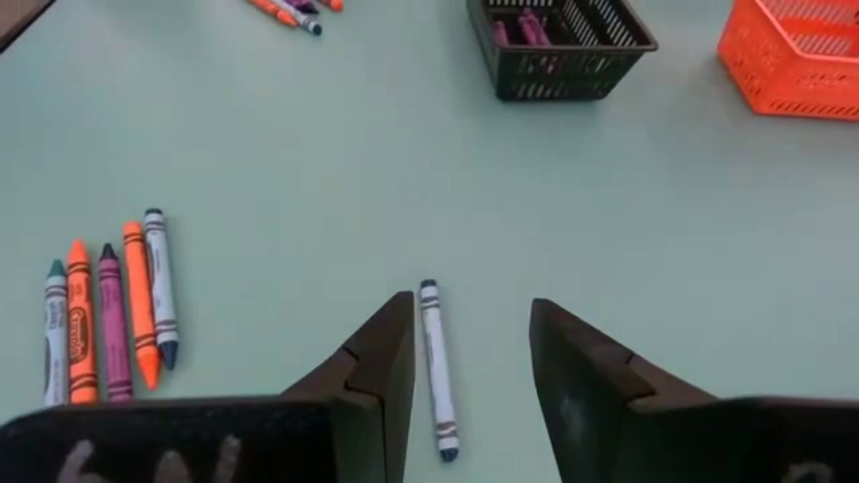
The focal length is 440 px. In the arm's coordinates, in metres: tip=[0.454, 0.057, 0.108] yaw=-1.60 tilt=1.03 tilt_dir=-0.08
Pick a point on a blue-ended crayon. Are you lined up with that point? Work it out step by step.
Blue-ended crayon: at (432, 357)
Where the gripper would land if lowered vertically: (446, 419)
Offset right in the picture ≈ -0.006 m
Offset up in the picture ≈ 0.026 m
Picture right, in the arm's axes = (cos(yaw), sin(yaw)) = (cos(-1.60), sin(-1.60)) = (-0.029, -1.000)
Picture up, in the arm's axes = (-sin(yaw), cos(yaw)) = (1.000, -0.029)
Move = offset right * picture right + offset up * picture up = -0.006 * (-0.029, -1.000) + 0.026 * (1.000, -0.029) = (0.026, 0.005) m
Target = tip + move = (0.454, 0.057) + (0.026, 0.005) = (0.480, 0.062) m
Length of the move = sqrt(0.026^2 + 0.005^2) = 0.026 m
Lined up (within 0.02 m)? 0.026 >= 0.02, so no
